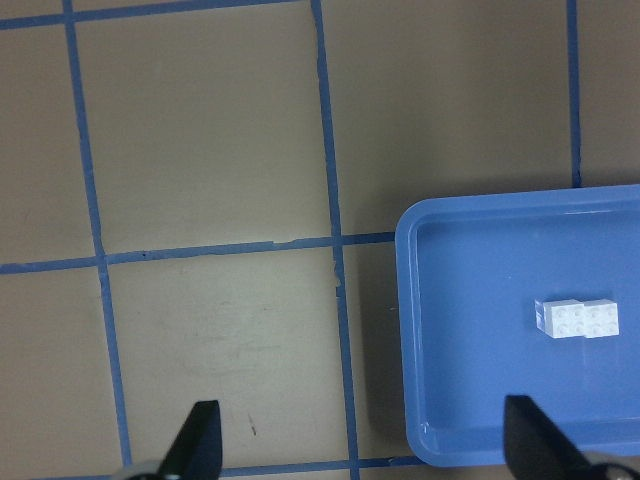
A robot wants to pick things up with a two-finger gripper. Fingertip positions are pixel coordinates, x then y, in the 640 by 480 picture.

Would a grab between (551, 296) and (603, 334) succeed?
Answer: No

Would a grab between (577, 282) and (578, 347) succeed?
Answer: Yes

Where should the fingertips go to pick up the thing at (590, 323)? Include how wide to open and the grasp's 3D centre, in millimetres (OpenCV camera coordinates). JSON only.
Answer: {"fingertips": [[574, 289], [575, 341]], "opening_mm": 54, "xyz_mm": [254, 74, 466]}

